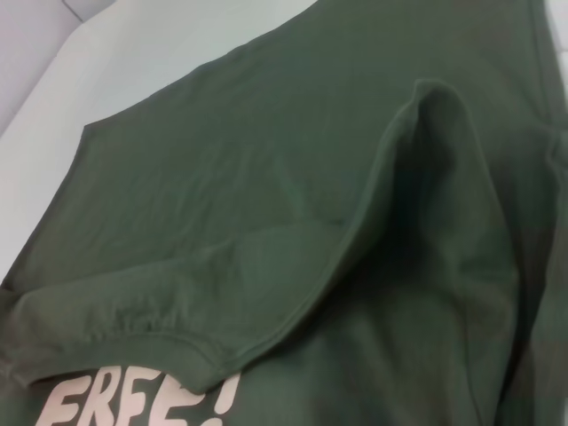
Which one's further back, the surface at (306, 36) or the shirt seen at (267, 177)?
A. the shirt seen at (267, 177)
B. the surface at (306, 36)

B

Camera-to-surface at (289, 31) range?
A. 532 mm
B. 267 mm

A

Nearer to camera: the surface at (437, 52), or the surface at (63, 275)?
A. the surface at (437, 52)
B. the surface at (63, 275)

A

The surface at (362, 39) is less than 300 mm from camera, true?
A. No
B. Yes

A

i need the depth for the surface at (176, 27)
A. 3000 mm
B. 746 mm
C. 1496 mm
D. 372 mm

B

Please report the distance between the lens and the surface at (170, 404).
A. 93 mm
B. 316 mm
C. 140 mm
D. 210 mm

B

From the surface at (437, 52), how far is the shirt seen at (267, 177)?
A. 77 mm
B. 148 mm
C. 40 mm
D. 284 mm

B

